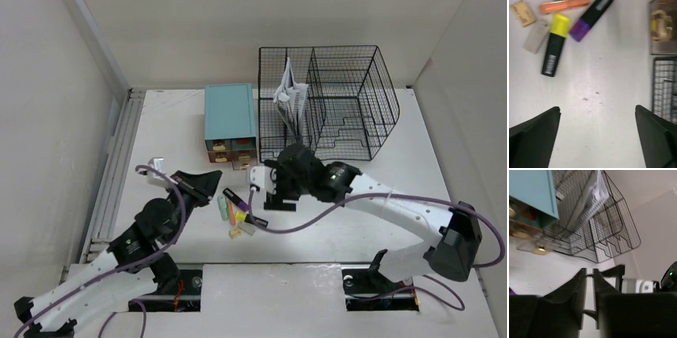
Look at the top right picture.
**Question:** What distance lies between the purple-capped marker at column 591, row 18 and the tips of the gripper?
Options: 181 millimetres | 350 millimetres
**Answer:** 181 millimetres

**Question:** how far left or right do the fingers have to go to be in line with the yellow-capped black marker at column 554, row 50
Options: right 76 millimetres | left 76 millimetres
**Answer:** left 76 millimetres

**Question:** Gripper aimed at the orange marker at column 563, row 5, within 29 millimetres?
Options: No | Yes
**Answer:** No

**Question:** With 90 millimetres more along my pointing direction, would I still be short of the tan eraser at column 522, row 13?
Options: No | Yes
**Answer:** Yes

**Question:** Could you tell me how far to the left or right the tan eraser at column 522, row 13 is from the fingers?
Options: left 117 millimetres | right 117 millimetres
**Answer:** left 117 millimetres

